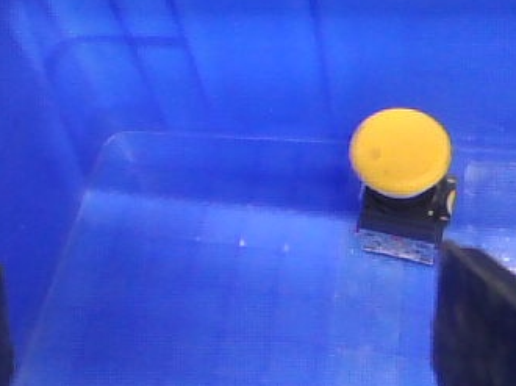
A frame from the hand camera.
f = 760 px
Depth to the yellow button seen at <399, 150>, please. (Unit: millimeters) 291
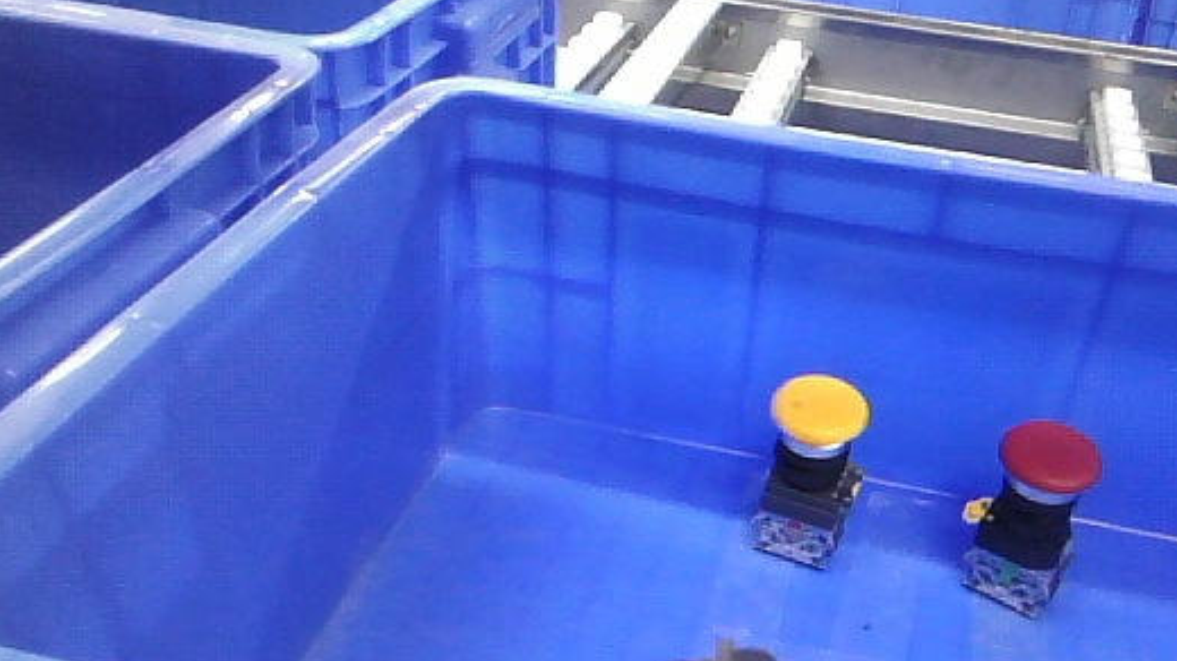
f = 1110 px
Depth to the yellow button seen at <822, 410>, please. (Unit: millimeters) 420
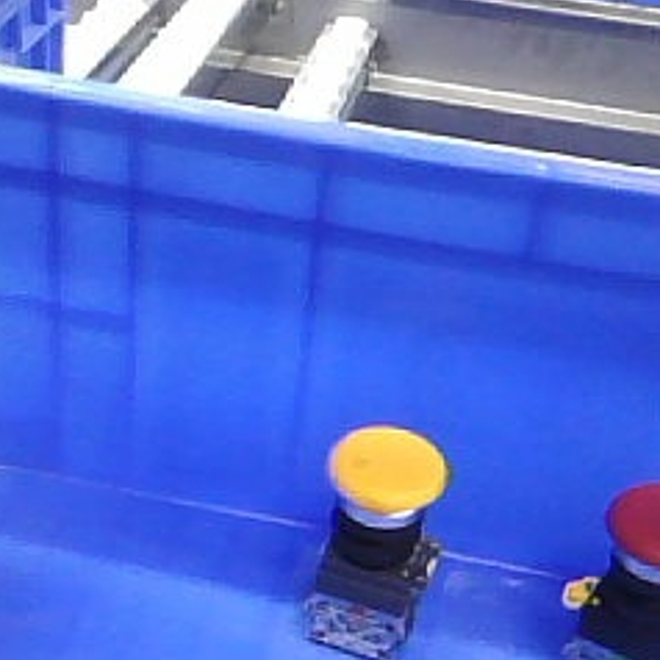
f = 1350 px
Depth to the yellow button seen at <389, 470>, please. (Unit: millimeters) 421
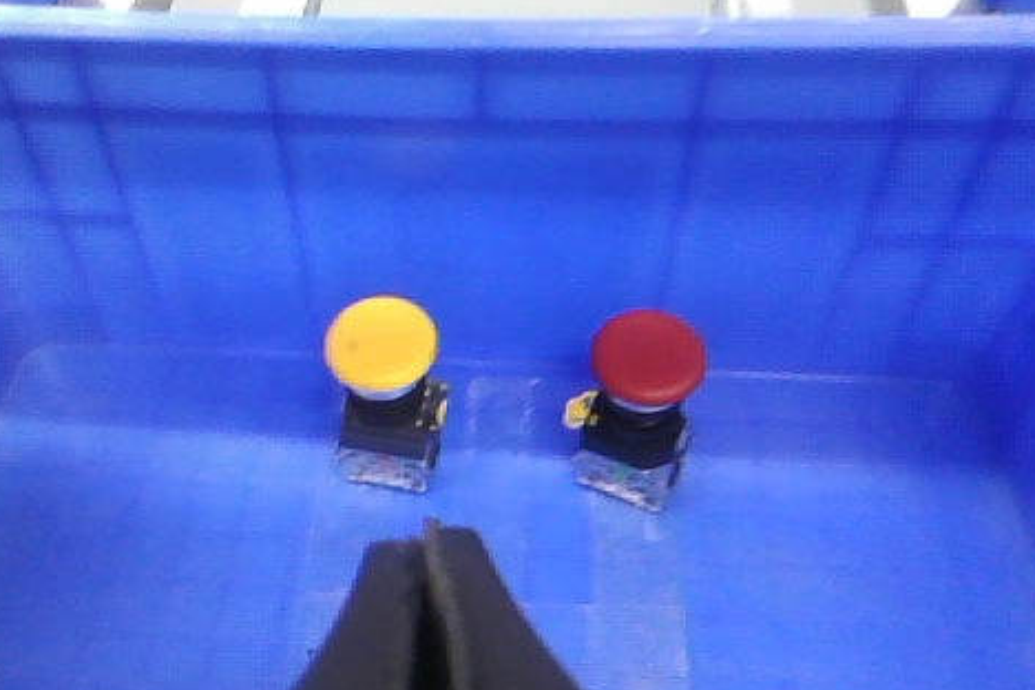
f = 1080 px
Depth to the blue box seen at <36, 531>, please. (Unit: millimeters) 400
